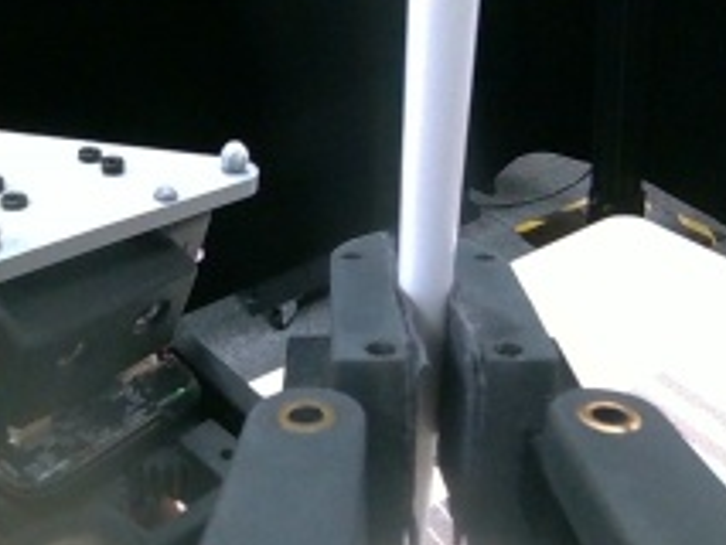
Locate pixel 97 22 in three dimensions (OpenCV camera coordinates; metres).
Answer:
(-0.403, -0.380, 1.099)

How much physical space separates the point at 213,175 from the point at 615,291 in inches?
17.75

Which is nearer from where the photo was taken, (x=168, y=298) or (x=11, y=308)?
(x=11, y=308)

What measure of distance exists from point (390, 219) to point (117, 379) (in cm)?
146.8

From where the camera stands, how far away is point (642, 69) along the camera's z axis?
1519 mm

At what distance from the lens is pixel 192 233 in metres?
0.16

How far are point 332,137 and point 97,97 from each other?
0.45 metres

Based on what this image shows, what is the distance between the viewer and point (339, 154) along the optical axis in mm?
1451

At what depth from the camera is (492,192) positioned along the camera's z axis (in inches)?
70.61

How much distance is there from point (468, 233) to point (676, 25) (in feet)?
2.04

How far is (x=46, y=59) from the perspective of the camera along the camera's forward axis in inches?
42.71

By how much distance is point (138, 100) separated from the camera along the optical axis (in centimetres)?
119.2

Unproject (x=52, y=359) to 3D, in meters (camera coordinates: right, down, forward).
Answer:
(-0.059, 0.017, 0.141)

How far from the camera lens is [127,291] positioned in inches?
5.78

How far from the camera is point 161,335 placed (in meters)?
0.17

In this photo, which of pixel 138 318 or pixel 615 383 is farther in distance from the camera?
pixel 615 383

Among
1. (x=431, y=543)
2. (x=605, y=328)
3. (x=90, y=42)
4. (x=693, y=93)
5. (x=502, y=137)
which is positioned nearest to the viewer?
(x=431, y=543)

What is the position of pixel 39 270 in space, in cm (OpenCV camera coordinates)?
(-6.1, 0.0, 13.8)

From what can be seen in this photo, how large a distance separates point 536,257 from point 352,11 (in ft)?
2.81

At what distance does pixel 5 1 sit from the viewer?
40.05 inches

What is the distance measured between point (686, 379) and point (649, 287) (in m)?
0.10

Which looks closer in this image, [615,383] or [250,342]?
[615,383]

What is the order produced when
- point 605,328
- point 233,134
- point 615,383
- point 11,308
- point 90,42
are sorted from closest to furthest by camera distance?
point 11,308
point 615,383
point 605,328
point 90,42
point 233,134
